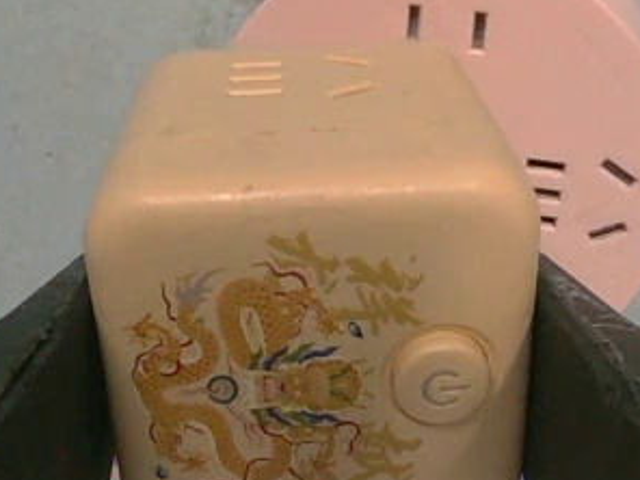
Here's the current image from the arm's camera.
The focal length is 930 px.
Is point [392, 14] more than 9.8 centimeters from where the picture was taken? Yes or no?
yes

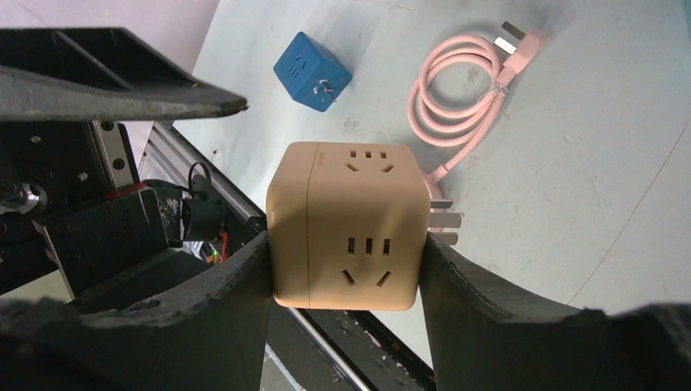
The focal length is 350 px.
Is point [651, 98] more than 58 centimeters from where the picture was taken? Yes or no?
no

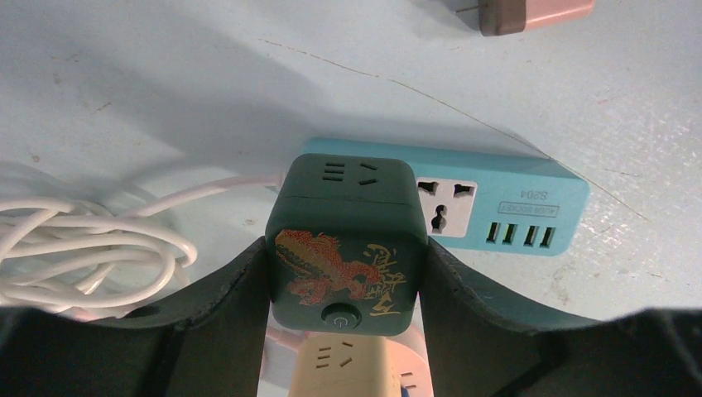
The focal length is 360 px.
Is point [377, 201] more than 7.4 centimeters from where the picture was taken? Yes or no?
yes

